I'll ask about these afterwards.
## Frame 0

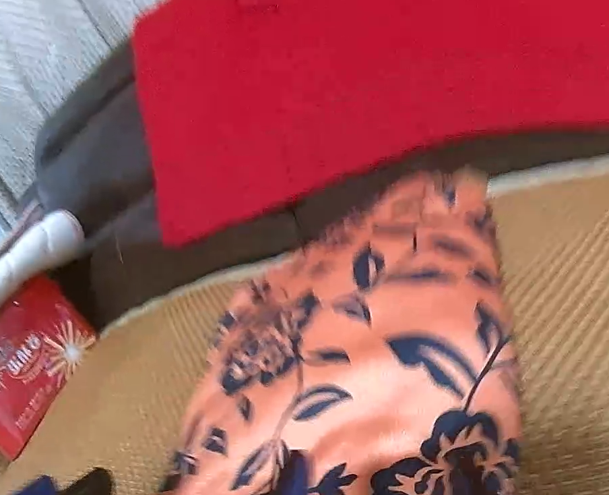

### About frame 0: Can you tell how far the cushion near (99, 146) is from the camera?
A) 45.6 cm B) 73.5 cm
B

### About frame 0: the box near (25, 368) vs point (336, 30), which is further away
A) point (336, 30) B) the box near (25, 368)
B

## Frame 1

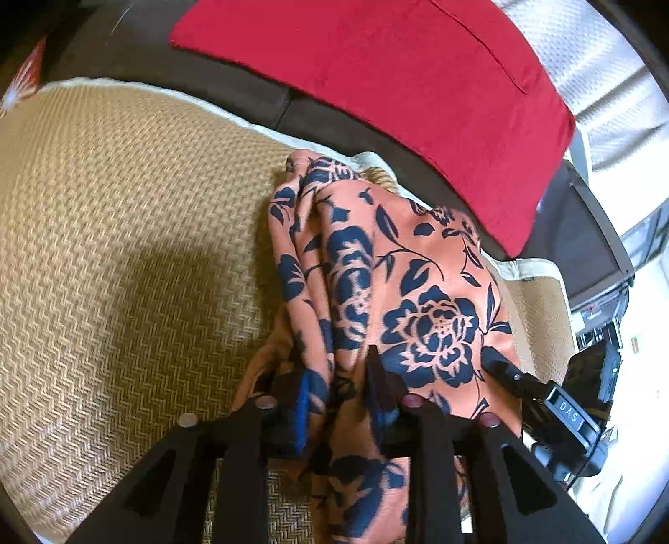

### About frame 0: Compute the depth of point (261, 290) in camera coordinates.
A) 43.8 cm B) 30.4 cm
B

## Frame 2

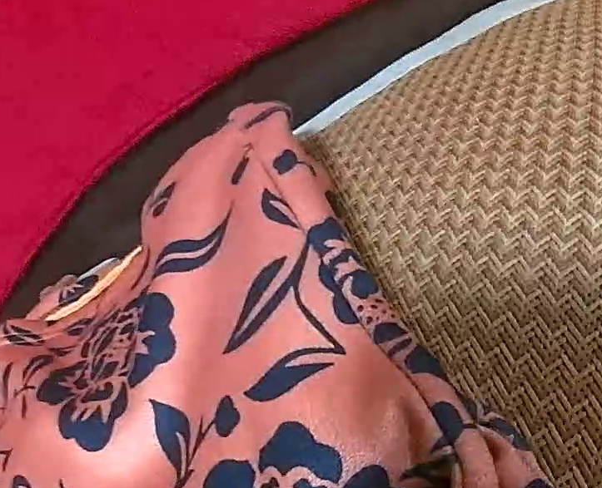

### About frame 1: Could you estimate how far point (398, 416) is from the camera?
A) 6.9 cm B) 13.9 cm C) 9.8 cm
A

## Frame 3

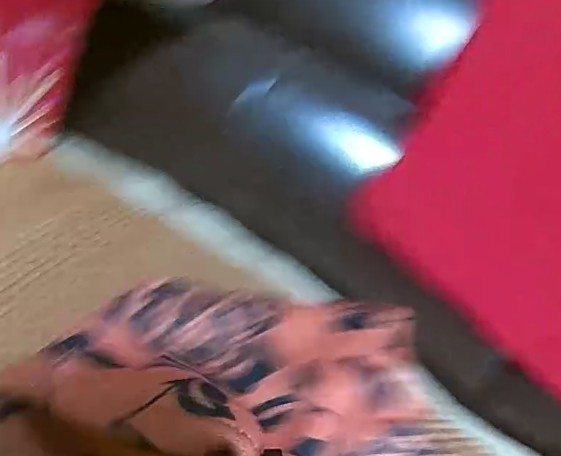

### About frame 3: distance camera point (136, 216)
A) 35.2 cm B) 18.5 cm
A

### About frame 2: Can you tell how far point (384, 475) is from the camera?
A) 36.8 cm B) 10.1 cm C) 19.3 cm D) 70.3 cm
B

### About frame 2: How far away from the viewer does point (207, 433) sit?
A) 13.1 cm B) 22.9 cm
A

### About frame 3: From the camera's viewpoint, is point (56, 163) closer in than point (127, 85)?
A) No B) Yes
B

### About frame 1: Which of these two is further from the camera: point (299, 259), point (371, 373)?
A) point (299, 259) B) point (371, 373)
A

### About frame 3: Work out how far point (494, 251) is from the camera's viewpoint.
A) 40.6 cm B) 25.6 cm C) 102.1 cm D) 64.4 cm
A

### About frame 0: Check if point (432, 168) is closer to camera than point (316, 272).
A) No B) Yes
A

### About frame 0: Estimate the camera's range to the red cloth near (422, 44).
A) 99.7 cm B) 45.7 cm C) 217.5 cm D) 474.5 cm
B

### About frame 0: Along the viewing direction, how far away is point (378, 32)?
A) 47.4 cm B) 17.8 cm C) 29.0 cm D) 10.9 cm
A

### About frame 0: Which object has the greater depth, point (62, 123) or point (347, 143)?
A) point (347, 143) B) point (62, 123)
B

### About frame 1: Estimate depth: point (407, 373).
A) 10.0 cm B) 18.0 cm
A

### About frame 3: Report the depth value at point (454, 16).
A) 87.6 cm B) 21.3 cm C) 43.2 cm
C

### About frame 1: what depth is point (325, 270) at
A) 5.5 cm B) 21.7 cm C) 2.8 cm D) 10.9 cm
D

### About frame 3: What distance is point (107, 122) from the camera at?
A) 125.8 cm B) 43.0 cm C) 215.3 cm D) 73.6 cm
B

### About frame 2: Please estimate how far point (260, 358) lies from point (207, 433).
2.6 cm

